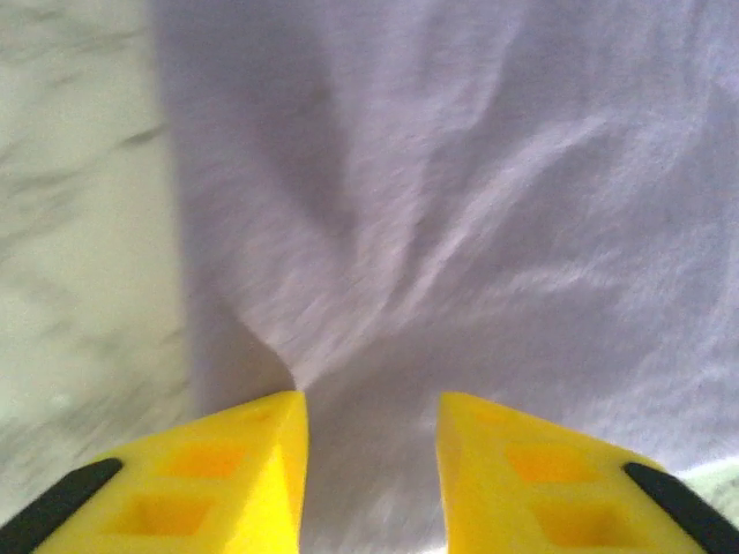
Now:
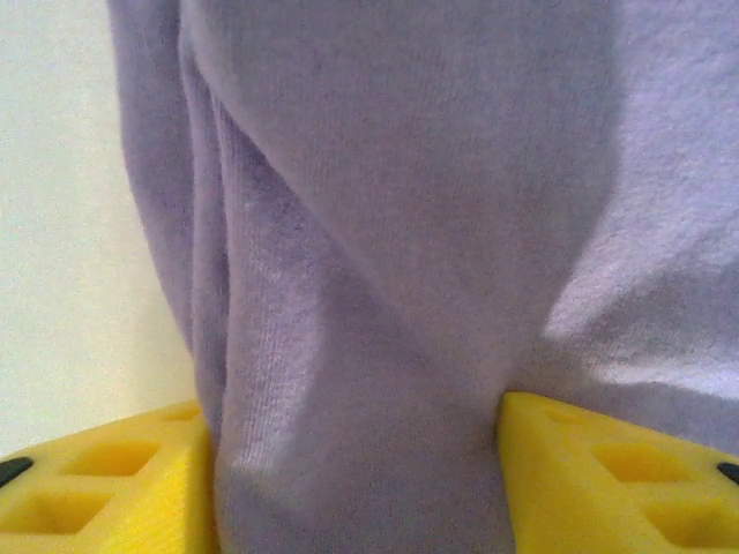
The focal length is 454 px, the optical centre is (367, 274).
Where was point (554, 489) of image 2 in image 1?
on the gripper
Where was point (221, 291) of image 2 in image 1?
moved
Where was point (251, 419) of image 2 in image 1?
moved
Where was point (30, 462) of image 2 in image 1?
on the gripper
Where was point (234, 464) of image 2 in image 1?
moved
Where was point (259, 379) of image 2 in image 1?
moved
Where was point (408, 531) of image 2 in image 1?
out of view
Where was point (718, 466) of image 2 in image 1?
on the gripper
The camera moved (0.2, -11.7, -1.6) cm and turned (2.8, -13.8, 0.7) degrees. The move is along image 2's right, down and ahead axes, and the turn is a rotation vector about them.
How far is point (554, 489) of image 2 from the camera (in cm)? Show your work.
In image 1: it moves with the camera, so can't triangulate
Depth: about 7.0 cm
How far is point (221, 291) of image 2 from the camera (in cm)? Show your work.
In image 1: it moved, so can't triangulate
Depth: about 7.6 cm
